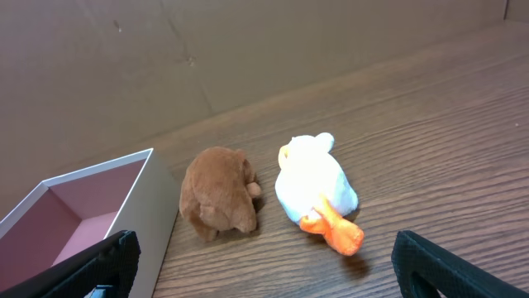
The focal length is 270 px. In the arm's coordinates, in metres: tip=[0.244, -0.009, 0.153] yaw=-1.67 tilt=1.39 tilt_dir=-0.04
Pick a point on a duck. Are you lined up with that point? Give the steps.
Duck: at (315, 191)
Spot straight below the gripper: below the picture
Error right in the picture ≈ 0.018 m
Error up in the picture ≈ 0.132 m
Picture right, in the arm's axes = (cos(yaw), sin(yaw)) = (cos(-1.67), sin(-1.67)) = (-0.099, -0.995)
Picture up, in the arm's axes = (-sin(yaw), cos(yaw)) = (0.995, -0.099)
Move = error right × picture right + error up × picture up = 0.018 × (-0.099, -0.995) + 0.132 × (0.995, -0.099) = (0.130, -0.031) m
Goal = tip + move = (0.244, -0.009) + (0.130, -0.031) = (0.374, -0.040) m
Distance to move = √(0.130² + (-0.031)²) = 0.134 m
Lined up (within 0.02 m)? 0.134 ≥ 0.02, so no
